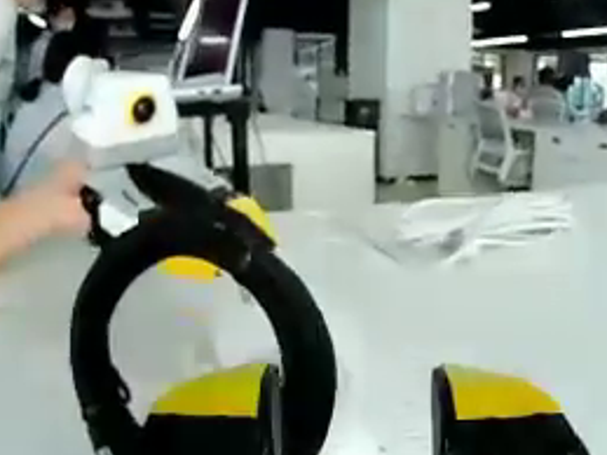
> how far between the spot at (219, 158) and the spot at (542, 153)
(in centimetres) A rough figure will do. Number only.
203
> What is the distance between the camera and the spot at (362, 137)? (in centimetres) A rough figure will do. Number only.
222
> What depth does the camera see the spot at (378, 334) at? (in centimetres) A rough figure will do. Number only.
37
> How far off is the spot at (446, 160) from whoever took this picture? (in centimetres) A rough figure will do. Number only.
386
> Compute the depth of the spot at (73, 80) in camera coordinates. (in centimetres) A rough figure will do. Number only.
33
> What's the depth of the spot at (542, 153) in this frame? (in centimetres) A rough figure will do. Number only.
280
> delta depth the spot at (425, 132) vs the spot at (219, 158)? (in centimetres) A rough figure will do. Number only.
262
